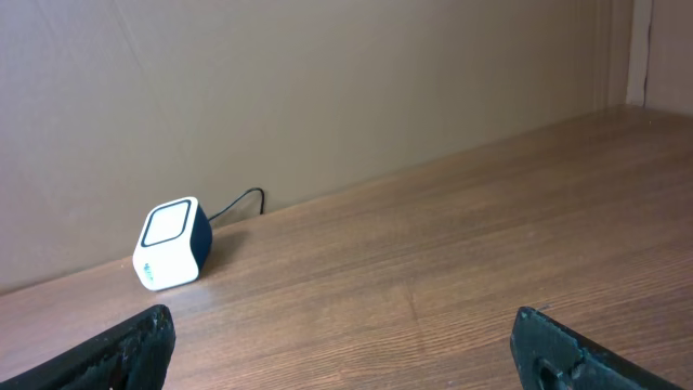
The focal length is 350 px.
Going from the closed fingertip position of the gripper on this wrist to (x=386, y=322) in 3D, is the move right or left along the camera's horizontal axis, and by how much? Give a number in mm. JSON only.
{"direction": "right", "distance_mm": 41}

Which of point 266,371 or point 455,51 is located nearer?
point 266,371

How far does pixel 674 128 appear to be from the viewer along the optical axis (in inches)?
19.48

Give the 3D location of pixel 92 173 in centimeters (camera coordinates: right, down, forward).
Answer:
(-43.1, -3.5, 59.9)

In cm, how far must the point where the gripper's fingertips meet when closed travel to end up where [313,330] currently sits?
27.9

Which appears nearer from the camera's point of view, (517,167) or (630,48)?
(517,167)

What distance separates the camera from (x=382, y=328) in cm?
33.0

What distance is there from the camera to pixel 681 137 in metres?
0.470

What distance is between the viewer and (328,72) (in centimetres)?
55.9

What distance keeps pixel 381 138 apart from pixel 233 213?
305 mm

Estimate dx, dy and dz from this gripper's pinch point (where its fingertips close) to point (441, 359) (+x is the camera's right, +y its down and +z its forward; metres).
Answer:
(0.080, 0.099, 0.189)

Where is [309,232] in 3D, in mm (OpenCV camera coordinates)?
(-52, 58, 534)

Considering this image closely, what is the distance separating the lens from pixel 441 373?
274 mm

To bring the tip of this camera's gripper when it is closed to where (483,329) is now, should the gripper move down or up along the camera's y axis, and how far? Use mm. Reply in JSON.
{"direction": "down", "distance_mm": 81}

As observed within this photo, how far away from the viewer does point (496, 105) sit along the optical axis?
1.985 ft

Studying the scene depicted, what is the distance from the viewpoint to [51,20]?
1.633ft

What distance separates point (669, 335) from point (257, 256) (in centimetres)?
44.9

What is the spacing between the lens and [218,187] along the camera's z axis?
2.064 feet

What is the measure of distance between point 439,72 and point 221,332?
494mm

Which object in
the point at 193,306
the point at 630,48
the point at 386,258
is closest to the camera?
the point at 386,258

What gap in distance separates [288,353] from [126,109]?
46.9 centimetres

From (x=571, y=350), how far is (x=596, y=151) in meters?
0.543

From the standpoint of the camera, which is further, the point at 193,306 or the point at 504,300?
the point at 193,306

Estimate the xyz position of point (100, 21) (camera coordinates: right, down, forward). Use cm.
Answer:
(-35.1, -25.0, 50.2)

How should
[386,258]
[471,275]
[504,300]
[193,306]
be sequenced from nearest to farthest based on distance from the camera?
[504,300] < [471,275] < [386,258] < [193,306]

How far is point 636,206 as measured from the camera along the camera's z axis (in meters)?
0.377

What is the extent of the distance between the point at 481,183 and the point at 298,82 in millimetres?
323
